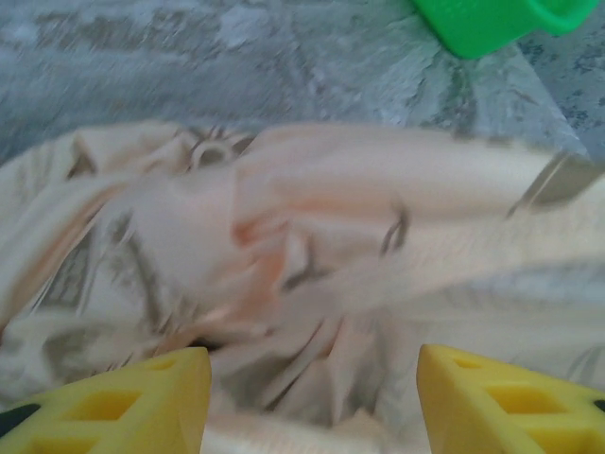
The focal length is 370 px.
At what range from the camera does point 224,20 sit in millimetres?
283

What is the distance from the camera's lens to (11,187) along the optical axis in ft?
0.623

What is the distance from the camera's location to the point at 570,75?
0.518m

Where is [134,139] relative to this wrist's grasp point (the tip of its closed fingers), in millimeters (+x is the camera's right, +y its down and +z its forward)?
(-108, -89, 134)

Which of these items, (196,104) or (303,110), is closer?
(196,104)

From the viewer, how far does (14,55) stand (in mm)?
213

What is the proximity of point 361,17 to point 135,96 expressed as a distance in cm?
23.1

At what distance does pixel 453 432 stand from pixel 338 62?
1.027 ft

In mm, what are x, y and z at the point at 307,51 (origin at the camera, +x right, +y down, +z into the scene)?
(0, -149, 312)

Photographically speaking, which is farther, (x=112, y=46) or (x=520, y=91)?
(x=520, y=91)

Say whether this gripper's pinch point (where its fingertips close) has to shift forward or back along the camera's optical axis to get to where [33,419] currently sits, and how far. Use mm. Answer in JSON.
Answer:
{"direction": "back", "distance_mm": 33}

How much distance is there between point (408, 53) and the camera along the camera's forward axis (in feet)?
1.216

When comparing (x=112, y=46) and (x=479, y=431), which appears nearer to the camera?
(x=479, y=431)

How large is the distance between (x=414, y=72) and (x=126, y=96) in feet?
0.879

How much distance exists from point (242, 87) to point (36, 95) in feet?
0.421

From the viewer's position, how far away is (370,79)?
0.336 meters

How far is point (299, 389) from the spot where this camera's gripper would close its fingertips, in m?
0.116

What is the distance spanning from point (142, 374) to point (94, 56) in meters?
0.233

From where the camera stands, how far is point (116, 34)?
0.796ft

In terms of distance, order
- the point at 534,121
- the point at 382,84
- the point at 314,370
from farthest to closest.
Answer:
the point at 534,121 > the point at 382,84 > the point at 314,370

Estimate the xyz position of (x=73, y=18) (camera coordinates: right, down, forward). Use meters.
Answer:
(-0.148, -0.133, 0.233)

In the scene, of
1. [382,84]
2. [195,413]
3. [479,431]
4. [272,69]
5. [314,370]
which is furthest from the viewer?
[382,84]

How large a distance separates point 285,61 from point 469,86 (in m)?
0.220

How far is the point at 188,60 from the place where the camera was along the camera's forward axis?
0.261 metres

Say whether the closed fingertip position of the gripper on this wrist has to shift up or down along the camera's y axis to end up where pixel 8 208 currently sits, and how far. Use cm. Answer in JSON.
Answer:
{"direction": "up", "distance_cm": 4.5}

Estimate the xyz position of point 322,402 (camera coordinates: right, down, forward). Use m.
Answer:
(0.008, 0.094, 0.198)

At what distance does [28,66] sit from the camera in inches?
8.44
